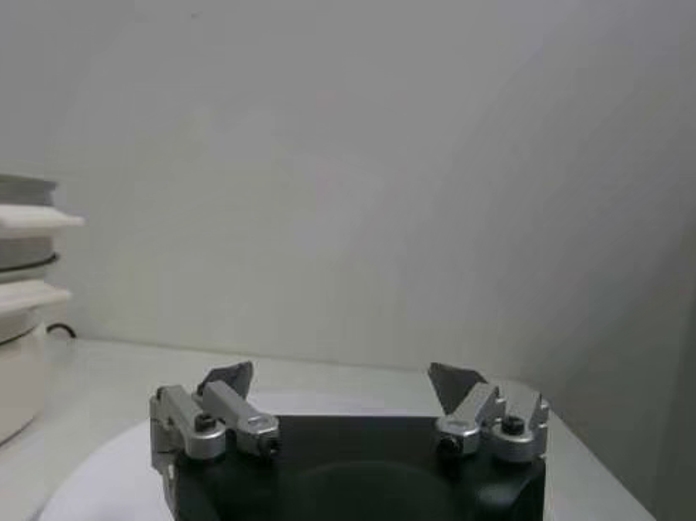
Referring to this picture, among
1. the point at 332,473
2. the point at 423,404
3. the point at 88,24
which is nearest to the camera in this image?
the point at 332,473

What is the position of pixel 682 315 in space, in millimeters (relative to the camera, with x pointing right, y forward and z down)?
(454, 654, 74)

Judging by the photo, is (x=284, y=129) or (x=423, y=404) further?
(x=284, y=129)

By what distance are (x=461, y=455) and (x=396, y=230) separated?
19.84 inches

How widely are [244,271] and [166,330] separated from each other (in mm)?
147

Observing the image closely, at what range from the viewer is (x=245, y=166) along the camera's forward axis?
2.068 ft

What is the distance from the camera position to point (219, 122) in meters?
0.624

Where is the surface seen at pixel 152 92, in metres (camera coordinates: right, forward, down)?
(-0.270, 0.622, -0.231)

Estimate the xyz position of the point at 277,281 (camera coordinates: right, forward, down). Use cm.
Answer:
(-10.1, 65.0, 2.9)

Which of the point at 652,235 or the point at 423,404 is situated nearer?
the point at 423,404

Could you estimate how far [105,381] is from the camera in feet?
1.709

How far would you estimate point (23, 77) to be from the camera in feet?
2.054

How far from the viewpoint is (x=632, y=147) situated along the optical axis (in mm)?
625

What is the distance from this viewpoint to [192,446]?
136 mm

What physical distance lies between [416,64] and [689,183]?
15.41 inches

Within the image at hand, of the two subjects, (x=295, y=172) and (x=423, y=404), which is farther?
(x=295, y=172)

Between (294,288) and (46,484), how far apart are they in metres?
0.378

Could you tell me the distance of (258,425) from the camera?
14.6 centimetres

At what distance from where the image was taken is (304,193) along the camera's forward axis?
0.633 metres

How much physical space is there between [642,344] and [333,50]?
22.90 inches

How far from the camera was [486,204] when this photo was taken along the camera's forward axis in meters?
0.635

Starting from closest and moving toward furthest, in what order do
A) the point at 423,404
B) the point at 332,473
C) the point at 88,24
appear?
the point at 332,473 → the point at 423,404 → the point at 88,24

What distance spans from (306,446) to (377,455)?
23 millimetres
